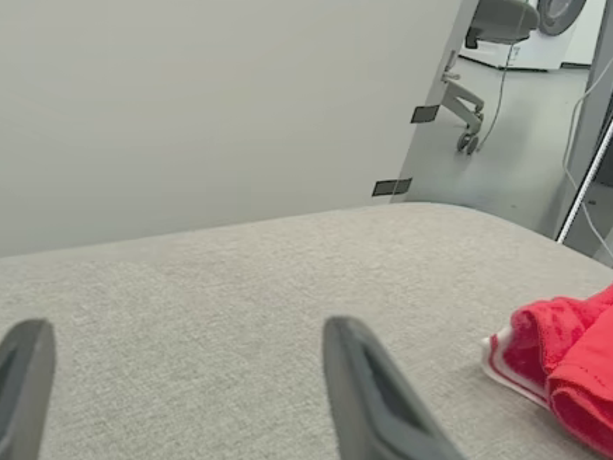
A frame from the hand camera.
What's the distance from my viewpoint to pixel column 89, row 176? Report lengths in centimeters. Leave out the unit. 61.5
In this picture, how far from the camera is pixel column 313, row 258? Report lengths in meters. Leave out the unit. 0.458
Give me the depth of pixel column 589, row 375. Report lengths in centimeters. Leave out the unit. 33.3
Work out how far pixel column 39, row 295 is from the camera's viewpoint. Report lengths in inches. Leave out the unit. 13.0
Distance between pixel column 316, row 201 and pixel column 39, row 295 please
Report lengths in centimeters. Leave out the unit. 51.1
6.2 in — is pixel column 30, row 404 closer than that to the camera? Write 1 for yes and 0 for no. 1
